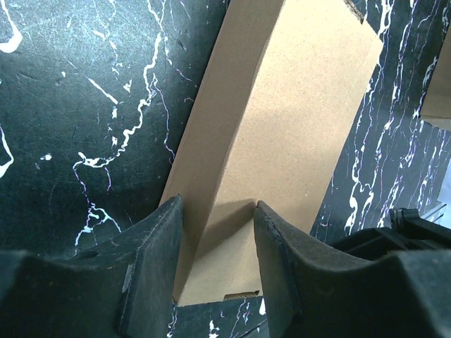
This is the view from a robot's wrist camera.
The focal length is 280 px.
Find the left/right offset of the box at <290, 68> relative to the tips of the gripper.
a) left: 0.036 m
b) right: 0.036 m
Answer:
b
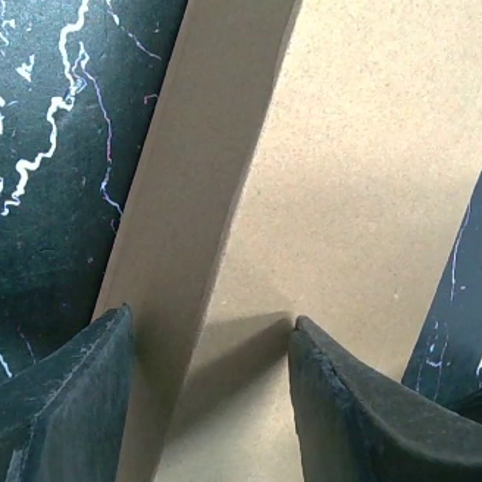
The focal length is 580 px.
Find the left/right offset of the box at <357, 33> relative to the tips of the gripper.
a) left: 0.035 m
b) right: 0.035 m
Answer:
b
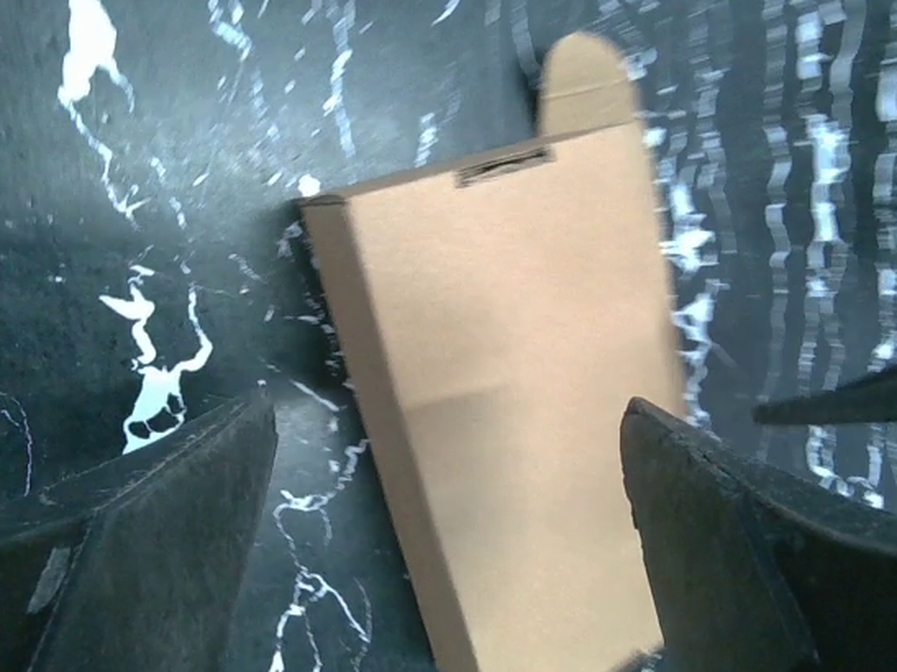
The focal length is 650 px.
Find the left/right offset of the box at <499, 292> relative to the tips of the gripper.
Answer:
right: 0.014 m
